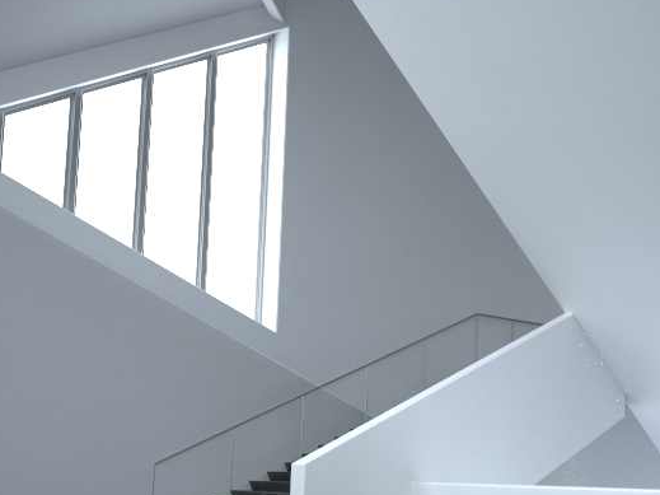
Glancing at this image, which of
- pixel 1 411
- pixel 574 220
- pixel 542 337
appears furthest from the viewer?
pixel 1 411

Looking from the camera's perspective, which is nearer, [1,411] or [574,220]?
[574,220]

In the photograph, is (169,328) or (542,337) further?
(169,328)

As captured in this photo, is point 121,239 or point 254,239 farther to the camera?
point 254,239

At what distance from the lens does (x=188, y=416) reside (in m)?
19.5

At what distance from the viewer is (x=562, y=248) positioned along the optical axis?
15426 mm

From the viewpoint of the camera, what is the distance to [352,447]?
1327 cm

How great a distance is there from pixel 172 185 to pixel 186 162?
1.78 feet

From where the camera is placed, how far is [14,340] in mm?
17820

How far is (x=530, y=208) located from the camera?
1519 cm

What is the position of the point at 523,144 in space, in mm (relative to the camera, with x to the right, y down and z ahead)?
(2378, -1269, 13834)

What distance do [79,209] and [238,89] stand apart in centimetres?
412

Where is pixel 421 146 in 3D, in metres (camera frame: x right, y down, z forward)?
(1.92, -2.10, 23.72)

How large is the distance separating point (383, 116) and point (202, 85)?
3882 millimetres

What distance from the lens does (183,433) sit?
63.5 ft

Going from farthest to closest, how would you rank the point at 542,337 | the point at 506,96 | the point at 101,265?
the point at 101,265
the point at 542,337
the point at 506,96

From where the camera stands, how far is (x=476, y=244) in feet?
79.9

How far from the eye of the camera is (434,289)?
23.4 metres

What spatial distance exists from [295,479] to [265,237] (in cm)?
930

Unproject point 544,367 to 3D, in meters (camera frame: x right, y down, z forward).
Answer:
(3.17, 1.76, 16.42)

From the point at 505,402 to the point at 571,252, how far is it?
2.30 metres

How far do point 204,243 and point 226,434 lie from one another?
3.48 m

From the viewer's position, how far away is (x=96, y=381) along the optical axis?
18531mm
